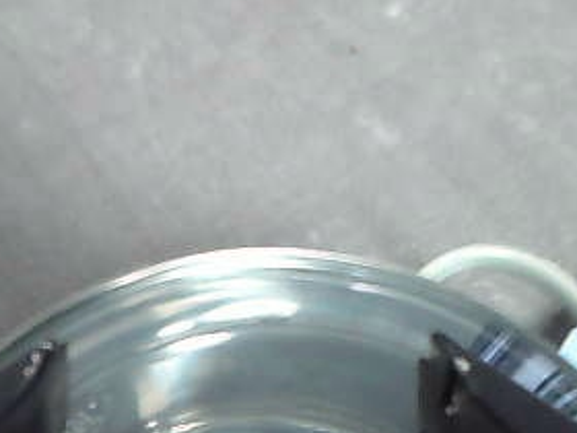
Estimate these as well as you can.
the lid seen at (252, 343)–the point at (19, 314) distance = 17.5 cm
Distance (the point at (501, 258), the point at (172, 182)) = 19.9 cm
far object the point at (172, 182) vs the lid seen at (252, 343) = the point at (172, 182)
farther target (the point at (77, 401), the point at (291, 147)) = the point at (291, 147)
